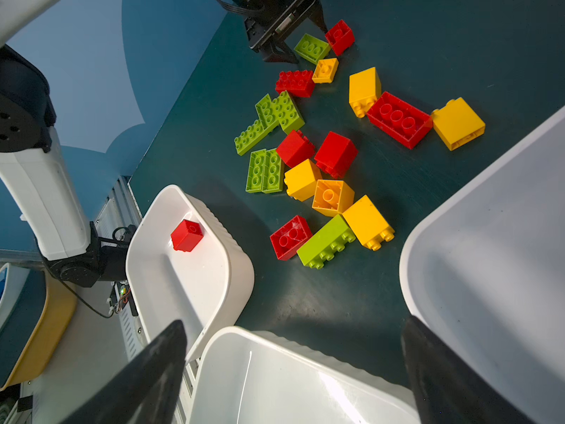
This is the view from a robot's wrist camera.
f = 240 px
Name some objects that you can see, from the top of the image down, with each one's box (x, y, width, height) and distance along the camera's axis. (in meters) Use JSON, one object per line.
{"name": "yellow toy brick", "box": [312, 58, 27, 25], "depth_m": 0.358}
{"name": "yellow toy brick", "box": [349, 67, 32, 51], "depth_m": 0.284}
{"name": "red toy brick", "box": [275, 71, 40, 27], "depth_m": 0.363}
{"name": "green toy brick", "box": [272, 91, 33, 44], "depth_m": 0.356}
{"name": "red toy brick", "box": [367, 92, 66, 57], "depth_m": 0.258}
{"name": "yellow toy brick", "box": [431, 98, 54, 53], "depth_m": 0.233}
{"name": "red toy brick", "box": [276, 130, 39, 38], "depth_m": 0.315}
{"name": "red toy brick", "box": [315, 132, 43, 47], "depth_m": 0.280}
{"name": "green toy brick", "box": [262, 149, 23, 44], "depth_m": 0.353}
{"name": "green toy brick", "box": [246, 149, 20, 44], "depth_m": 0.369}
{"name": "yellow toy brick", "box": [284, 159, 38, 43], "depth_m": 0.297}
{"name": "yellow toy brick", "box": [312, 179, 43, 38], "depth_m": 0.257}
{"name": "yellow toy brick", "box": [343, 195, 51, 56], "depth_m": 0.233}
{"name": "green toy brick", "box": [297, 214, 59, 55], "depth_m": 0.253}
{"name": "red toy brick", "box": [270, 215, 42, 45], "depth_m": 0.303}
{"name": "red toy brick", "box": [171, 219, 32, 33], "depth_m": 0.390}

